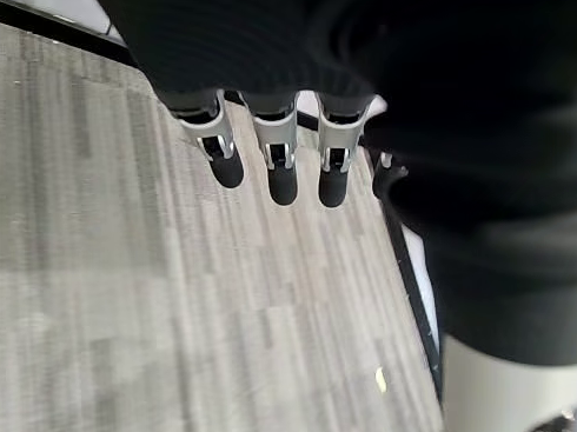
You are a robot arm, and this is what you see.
### Point (x=493, y=305) is how far from the camera?
(A) 86 mm
(B) 120 mm
(C) 44 mm
(D) 61 mm
(D)

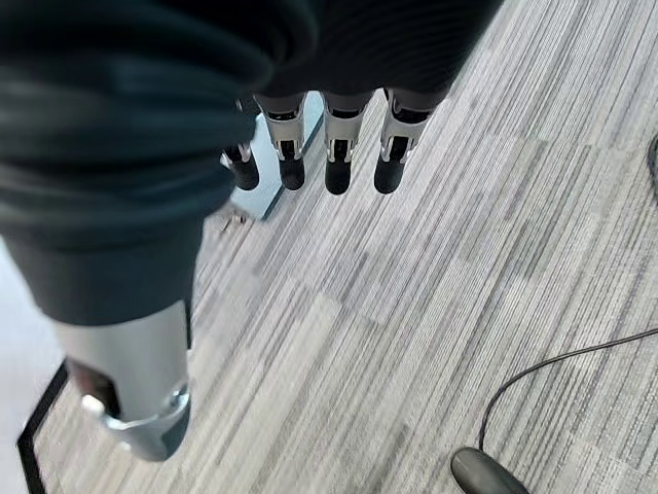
### Point (x=490, y=314) is how far from the camera?
(A) 1029 mm
(B) 213 mm
(C) 609 mm
(D) 360 mm
(C)

